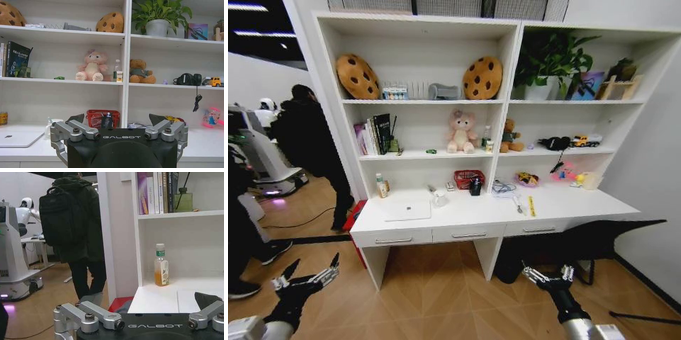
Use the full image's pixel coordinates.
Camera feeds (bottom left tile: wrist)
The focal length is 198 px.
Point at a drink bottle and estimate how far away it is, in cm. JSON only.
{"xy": [161, 266], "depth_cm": 92.7}
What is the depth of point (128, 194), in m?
1.12
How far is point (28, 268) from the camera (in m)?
3.99
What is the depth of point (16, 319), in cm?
219.4
